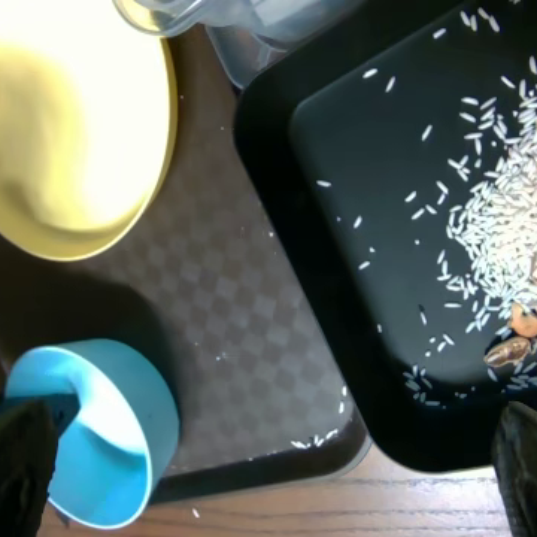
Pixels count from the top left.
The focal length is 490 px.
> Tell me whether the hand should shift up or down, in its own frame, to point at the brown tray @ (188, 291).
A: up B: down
B: down
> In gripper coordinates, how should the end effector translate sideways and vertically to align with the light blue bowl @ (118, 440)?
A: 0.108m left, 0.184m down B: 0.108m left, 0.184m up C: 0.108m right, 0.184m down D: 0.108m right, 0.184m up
A: 0.108m left, 0.184m down
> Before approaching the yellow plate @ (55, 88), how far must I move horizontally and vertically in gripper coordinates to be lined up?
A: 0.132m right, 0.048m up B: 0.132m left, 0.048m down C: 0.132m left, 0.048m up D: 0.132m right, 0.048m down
C: 0.132m left, 0.048m up
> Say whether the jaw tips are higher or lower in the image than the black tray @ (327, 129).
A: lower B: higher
A: lower
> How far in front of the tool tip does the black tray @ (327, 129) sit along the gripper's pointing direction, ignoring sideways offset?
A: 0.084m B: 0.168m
B: 0.168m
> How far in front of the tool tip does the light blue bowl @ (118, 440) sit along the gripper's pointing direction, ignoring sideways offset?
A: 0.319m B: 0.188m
B: 0.188m
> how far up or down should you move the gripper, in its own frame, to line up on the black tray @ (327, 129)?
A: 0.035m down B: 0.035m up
B: 0.035m up
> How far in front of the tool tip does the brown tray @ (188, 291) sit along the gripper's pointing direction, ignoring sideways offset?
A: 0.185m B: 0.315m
A: 0.185m
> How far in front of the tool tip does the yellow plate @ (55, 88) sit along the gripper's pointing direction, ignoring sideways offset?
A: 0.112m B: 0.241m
B: 0.241m
